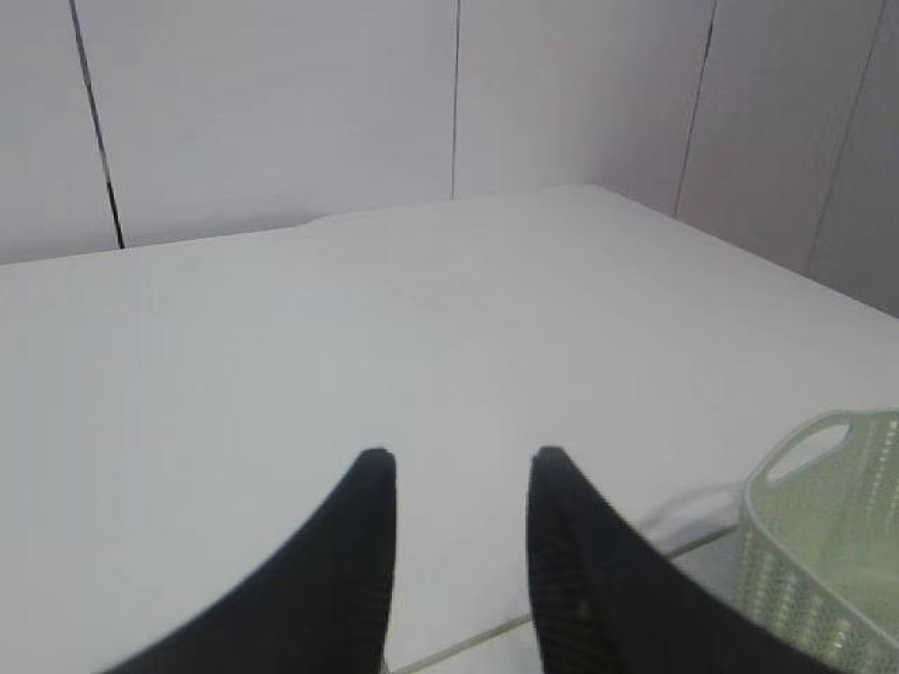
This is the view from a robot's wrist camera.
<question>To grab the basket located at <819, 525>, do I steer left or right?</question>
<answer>Right.</answer>
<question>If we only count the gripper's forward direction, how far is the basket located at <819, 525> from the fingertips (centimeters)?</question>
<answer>19.0 centimeters.</answer>
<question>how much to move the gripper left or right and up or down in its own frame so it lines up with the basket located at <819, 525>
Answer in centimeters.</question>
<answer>Right by 18.3 centimeters and down by 15.4 centimeters.</answer>
